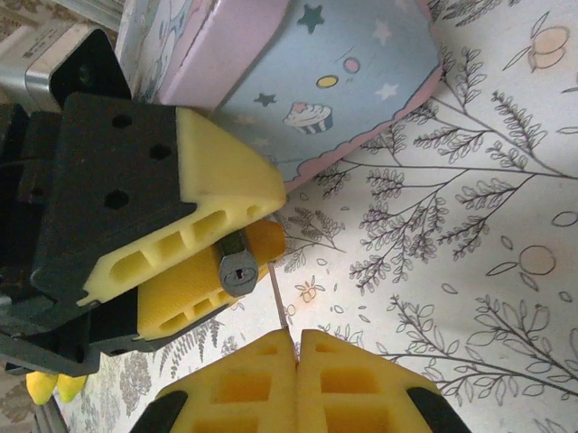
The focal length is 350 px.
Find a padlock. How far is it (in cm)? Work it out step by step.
Location: (236, 265)
Edge pixels: (219, 272), (254, 257)
Span in the image = sqrt((254 - 219)**2 + (272 - 257)**2) = 38 px
Physical span ~ 1.3 cm
Depth = focal length * physical span / span in the image = 350 * 1.3 / 38 = 12.0 cm
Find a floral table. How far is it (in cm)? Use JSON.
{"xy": [470, 271], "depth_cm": 11.6}
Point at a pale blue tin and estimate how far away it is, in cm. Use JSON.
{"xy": [361, 81], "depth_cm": 10.9}
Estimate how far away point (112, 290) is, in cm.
9.2
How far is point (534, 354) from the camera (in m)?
0.10
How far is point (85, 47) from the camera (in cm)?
14.2
